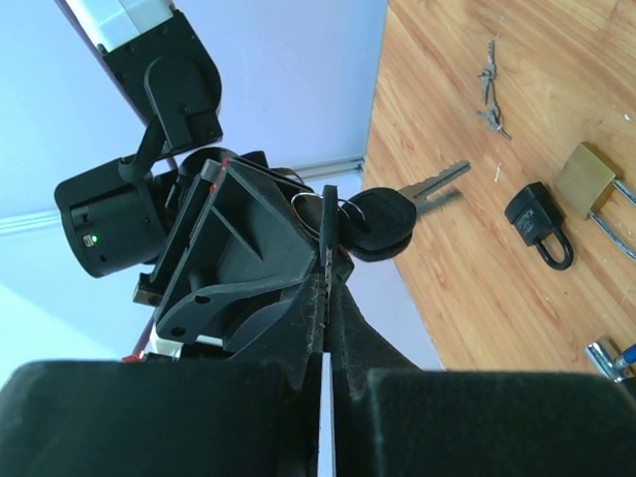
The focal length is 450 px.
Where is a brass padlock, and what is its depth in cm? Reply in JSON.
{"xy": [586, 183], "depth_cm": 39.3}
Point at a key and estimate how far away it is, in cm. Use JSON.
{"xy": [374, 236], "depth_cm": 17.2}
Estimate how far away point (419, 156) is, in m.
0.73
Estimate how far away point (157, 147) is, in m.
0.28
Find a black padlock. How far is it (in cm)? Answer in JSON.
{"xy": [532, 213], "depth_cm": 45.8}
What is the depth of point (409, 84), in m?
0.72
